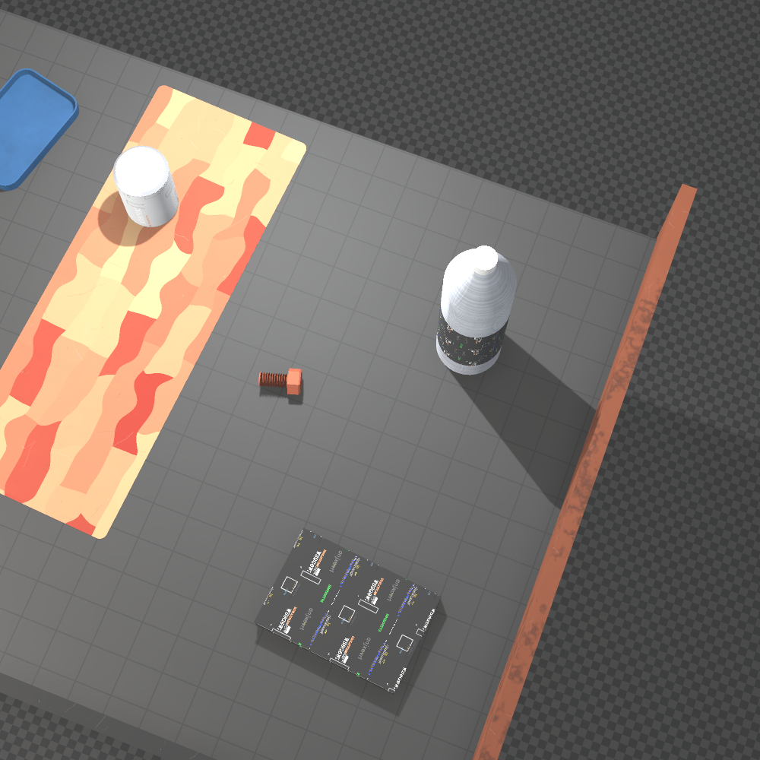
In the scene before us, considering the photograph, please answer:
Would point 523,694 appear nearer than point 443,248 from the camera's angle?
No

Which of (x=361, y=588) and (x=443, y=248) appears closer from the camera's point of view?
(x=361, y=588)

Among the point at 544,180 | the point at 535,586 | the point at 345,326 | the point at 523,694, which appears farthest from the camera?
the point at 544,180

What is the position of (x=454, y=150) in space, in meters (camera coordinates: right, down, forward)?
(0.154, -0.472, 3.007)

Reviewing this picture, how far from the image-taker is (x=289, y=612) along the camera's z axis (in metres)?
1.852

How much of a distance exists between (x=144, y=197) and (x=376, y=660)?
26.49 inches

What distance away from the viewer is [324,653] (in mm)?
1837

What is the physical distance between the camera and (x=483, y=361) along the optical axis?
192.1cm

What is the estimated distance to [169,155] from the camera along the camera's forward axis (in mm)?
2062

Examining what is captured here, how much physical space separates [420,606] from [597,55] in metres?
1.607

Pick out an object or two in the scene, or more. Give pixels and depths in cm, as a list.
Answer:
- tray (30, 123): 207.3 cm
- can (146, 186): 192.8 cm

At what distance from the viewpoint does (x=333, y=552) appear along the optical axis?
1875 mm

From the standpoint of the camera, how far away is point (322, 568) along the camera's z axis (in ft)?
6.130

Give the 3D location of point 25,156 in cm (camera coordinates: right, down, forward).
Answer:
(-49.8, -31.4, 205.8)

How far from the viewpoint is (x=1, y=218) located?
2.034 metres

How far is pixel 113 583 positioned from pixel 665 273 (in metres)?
0.806

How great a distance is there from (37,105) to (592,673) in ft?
4.654

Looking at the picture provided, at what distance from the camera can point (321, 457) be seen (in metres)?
1.934
